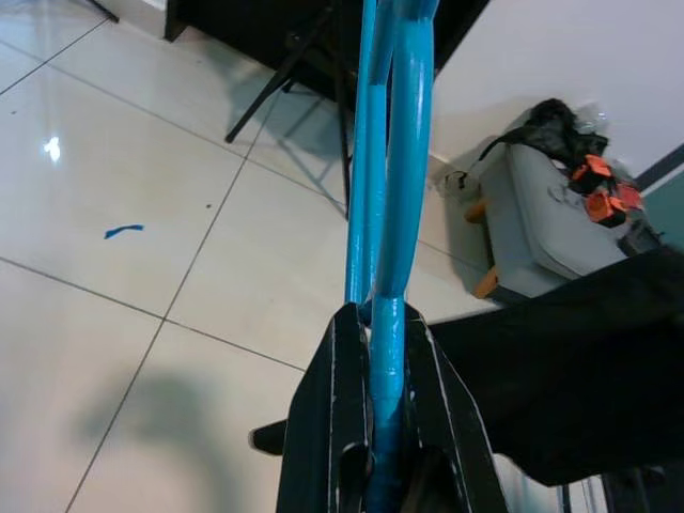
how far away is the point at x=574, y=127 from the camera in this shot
The point at x=574, y=127 sits about 1236 mm away.
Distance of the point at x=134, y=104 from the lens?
Its depth is about 1049 mm.
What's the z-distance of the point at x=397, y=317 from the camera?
It's 79 mm away.
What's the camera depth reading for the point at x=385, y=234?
Close to 72 mm.
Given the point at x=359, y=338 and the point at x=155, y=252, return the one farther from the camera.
The point at x=155, y=252, by depth.
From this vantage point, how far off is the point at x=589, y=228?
Roughly 1111 mm from the viewpoint.
